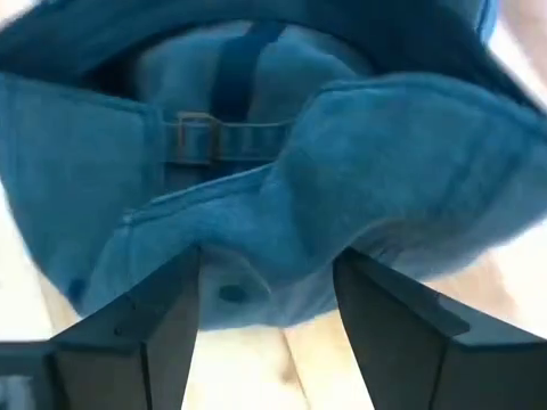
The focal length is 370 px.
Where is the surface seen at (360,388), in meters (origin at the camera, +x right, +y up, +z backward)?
(0.035, -0.076, -0.155)

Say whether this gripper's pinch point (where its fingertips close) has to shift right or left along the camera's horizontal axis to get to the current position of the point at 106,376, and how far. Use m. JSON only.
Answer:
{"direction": "left", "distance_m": 0.022}

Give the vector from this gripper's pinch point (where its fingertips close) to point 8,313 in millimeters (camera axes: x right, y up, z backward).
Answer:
(-147, -42, -82)

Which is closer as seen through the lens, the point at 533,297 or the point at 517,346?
the point at 517,346

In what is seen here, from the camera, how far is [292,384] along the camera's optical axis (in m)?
0.160

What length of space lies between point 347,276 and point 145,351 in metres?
0.056

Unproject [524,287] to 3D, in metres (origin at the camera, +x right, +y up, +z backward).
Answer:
(0.095, -0.031, -0.148)

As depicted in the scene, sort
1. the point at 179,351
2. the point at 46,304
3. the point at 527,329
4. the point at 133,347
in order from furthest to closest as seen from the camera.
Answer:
the point at 46,304 → the point at 527,329 → the point at 179,351 → the point at 133,347

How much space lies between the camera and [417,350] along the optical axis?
0.069 metres

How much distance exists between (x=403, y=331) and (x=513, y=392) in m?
0.024

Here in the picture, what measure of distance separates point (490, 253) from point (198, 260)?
117 millimetres

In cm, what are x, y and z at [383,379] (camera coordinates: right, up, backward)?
(2.3, -3.7, -8.1)

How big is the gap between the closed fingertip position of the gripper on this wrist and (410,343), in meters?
0.047

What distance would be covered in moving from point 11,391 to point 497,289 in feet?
0.528

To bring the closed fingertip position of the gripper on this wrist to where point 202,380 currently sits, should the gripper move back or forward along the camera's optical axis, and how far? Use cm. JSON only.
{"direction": "forward", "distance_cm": 5.8}

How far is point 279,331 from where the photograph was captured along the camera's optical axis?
16.3 centimetres

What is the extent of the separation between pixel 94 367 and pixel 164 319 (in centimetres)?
2.6

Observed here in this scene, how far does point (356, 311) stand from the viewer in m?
0.093

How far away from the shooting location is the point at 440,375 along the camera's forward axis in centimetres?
6.3

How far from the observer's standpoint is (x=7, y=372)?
34 millimetres

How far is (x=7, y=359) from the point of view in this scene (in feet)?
0.109

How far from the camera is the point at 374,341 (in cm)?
8.4

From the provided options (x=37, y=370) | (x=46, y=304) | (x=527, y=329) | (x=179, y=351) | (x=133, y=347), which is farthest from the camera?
(x=46, y=304)

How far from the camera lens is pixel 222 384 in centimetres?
16.6

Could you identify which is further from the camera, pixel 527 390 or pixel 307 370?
pixel 307 370

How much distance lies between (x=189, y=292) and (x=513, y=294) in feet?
0.419
